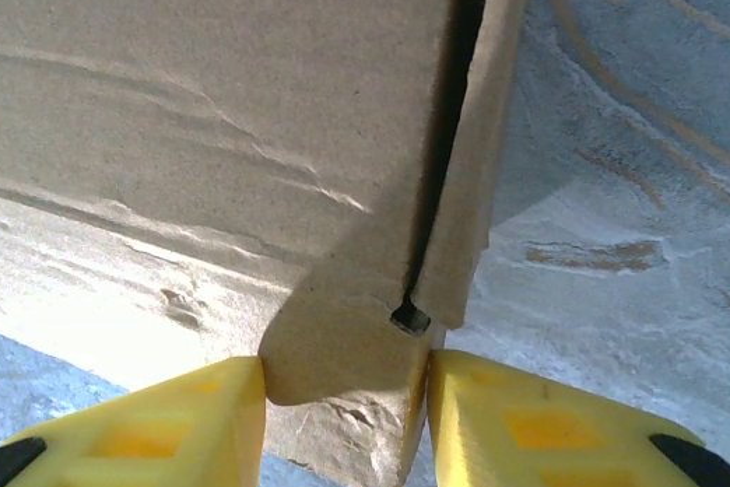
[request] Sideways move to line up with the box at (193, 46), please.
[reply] It's 2.6 centimeters to the left.
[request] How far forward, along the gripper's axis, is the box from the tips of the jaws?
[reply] 2.5 centimeters more.
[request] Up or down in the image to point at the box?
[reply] Up, in the camera frame.
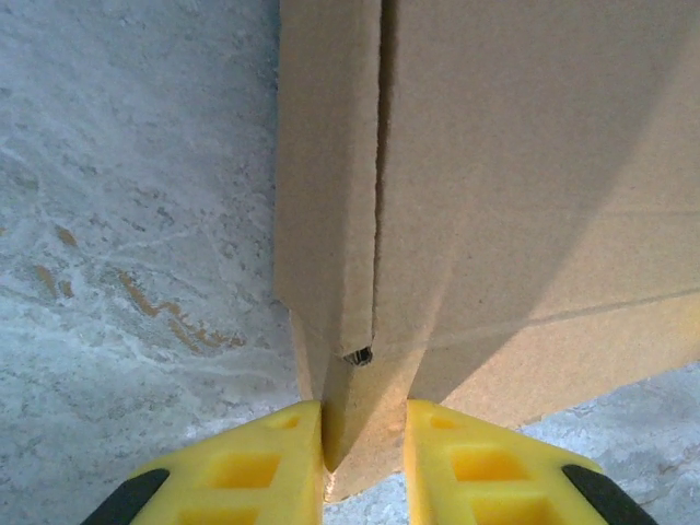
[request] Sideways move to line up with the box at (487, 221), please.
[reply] It's 2.5 centimeters to the right.
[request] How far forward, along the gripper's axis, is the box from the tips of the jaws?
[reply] 1.4 centimeters more.
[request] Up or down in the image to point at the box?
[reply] Up, in the camera frame.
